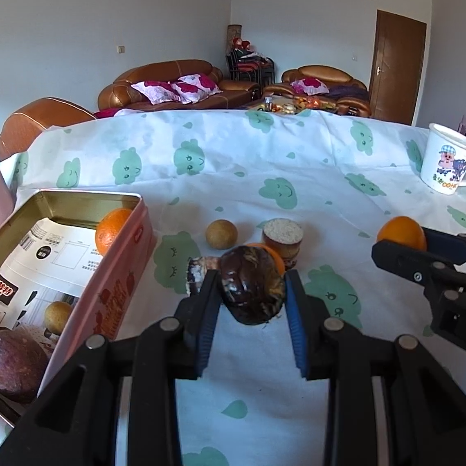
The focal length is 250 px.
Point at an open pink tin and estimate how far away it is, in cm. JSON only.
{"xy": [118, 282], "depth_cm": 15.1}
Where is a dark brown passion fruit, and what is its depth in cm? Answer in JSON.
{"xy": [252, 289], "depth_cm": 10.1}
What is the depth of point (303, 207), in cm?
27.7
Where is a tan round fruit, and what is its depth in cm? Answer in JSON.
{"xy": [221, 233], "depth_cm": 20.9}
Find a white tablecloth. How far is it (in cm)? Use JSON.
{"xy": [300, 163], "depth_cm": 36.6}
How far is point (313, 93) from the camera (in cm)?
310.3
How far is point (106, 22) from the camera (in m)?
1.722
